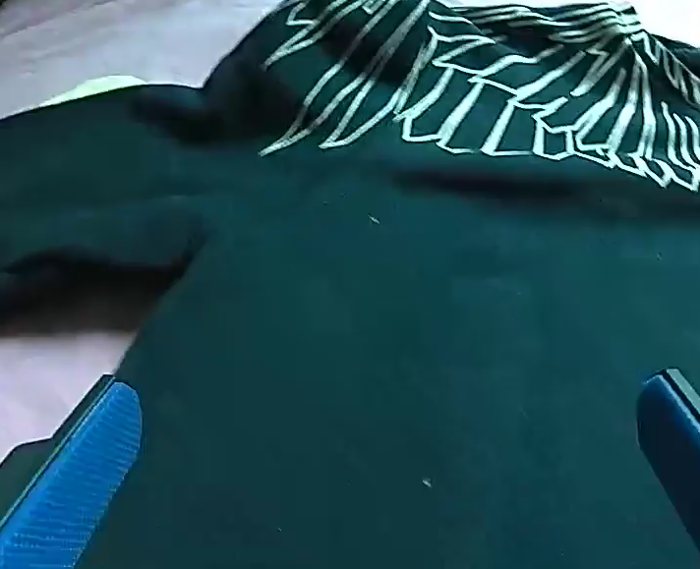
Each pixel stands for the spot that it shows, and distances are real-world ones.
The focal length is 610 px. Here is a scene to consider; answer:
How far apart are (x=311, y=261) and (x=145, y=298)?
0.239ft

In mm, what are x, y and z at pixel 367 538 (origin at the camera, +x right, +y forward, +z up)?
(4, 168, -75)

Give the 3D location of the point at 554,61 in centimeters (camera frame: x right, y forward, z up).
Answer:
(11.4, 30.8, 12.3)

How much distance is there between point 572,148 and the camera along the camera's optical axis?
0.882 ft

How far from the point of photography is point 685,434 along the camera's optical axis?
0.09 m

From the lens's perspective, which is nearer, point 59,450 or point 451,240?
point 59,450

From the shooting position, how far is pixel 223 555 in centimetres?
16.6

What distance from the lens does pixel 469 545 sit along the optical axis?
0.536 feet

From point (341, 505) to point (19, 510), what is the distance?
116 mm

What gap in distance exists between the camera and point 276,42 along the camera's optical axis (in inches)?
11.53

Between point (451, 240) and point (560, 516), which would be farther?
point (451, 240)

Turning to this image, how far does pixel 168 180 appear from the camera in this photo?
0.901ft

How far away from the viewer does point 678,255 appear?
22.2 centimetres

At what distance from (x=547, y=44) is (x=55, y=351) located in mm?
299

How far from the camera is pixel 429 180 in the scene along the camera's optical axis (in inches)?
10.11

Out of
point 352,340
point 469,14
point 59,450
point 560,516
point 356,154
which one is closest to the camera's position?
point 59,450

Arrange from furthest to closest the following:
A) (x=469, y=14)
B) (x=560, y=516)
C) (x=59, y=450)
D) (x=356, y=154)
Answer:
1. (x=469, y=14)
2. (x=356, y=154)
3. (x=560, y=516)
4. (x=59, y=450)

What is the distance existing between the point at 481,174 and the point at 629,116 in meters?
0.10

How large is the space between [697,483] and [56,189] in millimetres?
294

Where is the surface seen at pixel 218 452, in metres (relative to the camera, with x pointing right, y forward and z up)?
(-0.042, 0.186, -0.054)

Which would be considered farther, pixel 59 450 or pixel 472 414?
pixel 472 414

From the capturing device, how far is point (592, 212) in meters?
0.24

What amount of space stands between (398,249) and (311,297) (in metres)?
0.04
